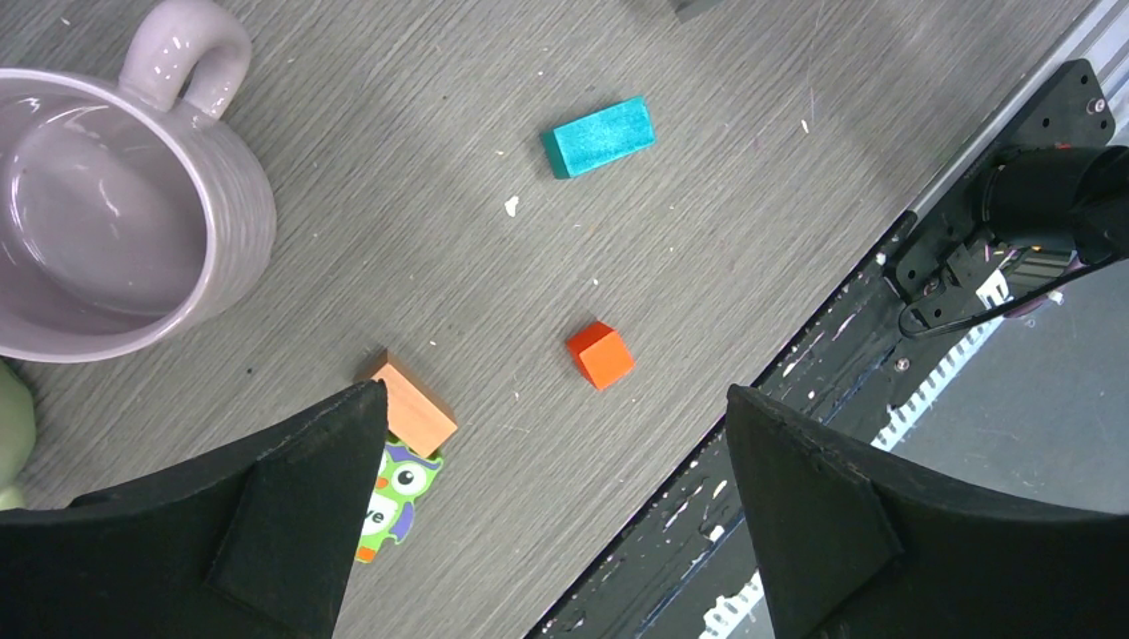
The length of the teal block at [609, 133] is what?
5.4 cm
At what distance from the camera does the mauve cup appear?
25.0 cm
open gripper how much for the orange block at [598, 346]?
2.8 cm
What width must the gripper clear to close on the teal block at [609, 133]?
2.4 cm
